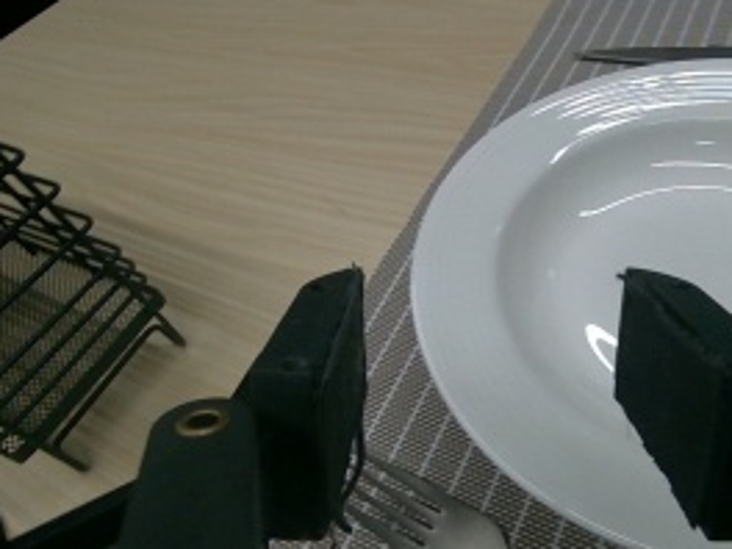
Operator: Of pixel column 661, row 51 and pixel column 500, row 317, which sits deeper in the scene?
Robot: Looks like pixel column 661, row 51.
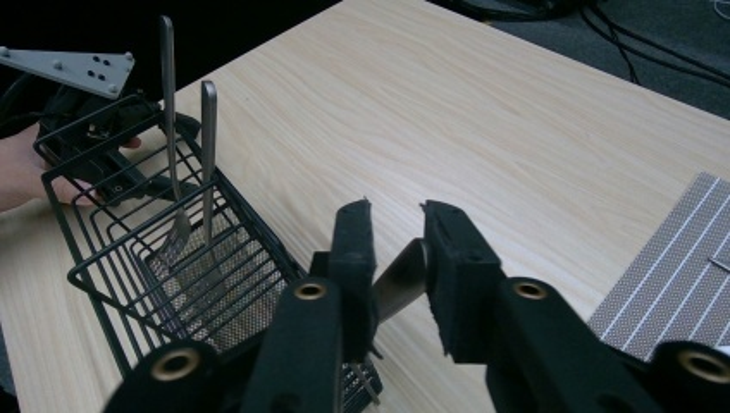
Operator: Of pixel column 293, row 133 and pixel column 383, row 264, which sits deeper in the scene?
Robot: Looks like pixel column 293, row 133.
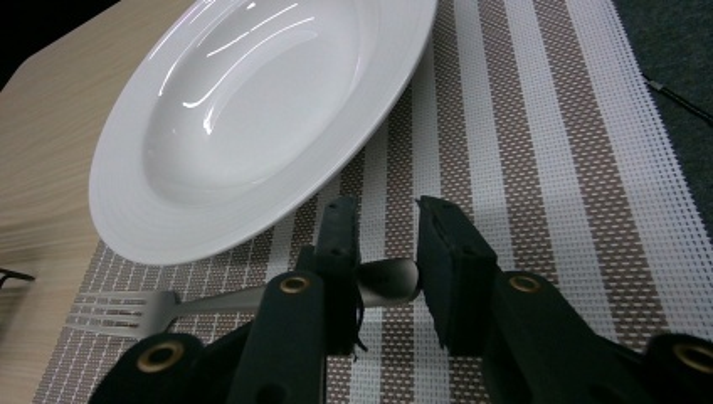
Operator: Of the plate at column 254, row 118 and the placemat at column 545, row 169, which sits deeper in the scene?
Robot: Looks like the plate.
